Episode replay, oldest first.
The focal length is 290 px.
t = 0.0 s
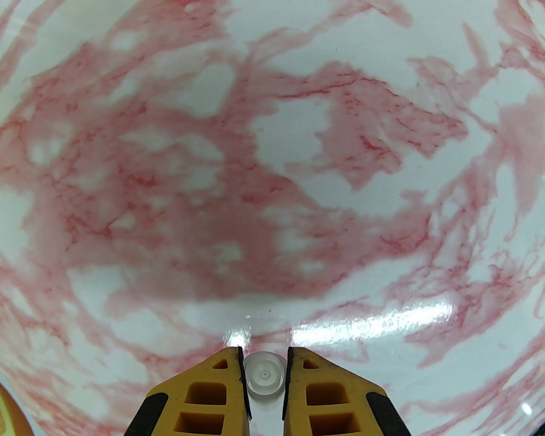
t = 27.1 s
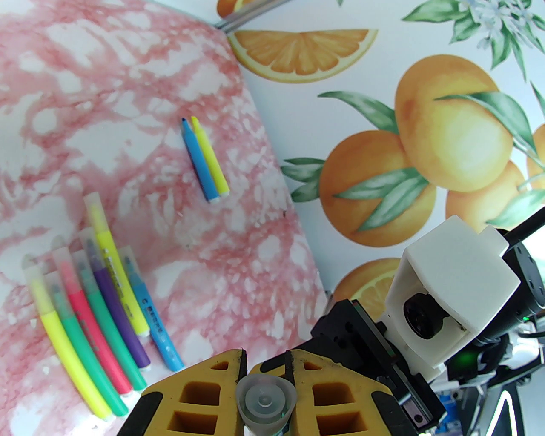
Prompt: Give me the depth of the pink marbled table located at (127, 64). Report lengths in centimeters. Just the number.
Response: 28.8

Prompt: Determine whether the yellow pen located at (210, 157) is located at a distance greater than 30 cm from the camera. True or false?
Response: True.

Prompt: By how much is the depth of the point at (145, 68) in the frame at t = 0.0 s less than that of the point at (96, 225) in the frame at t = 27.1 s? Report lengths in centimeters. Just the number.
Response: 11.6

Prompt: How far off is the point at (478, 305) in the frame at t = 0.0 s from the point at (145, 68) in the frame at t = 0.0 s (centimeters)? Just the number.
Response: 19.1

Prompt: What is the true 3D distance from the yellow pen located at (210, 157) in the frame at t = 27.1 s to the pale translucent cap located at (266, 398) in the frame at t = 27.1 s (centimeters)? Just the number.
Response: 34.7

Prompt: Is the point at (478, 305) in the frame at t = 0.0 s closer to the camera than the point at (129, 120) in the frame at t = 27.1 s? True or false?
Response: True.

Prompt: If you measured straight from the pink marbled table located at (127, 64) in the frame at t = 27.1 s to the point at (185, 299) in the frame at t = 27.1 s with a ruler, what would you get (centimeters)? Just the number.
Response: 29.3

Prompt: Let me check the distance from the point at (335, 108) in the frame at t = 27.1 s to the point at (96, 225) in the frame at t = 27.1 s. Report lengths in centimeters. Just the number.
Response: 52.7

